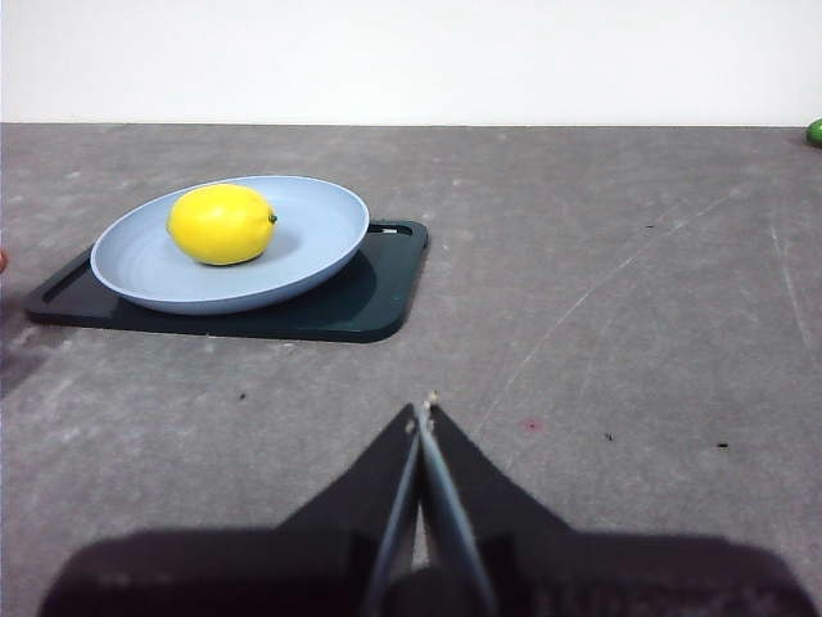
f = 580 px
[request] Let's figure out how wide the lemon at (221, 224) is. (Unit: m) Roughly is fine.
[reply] 0.07m
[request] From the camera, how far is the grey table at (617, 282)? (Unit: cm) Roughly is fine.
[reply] 41cm
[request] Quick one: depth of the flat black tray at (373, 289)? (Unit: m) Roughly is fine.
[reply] 0.40m
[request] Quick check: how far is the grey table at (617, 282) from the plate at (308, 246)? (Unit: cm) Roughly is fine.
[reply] 23cm
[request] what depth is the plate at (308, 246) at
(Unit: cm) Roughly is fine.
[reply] 45cm
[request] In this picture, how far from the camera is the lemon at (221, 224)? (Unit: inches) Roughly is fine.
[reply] 16in
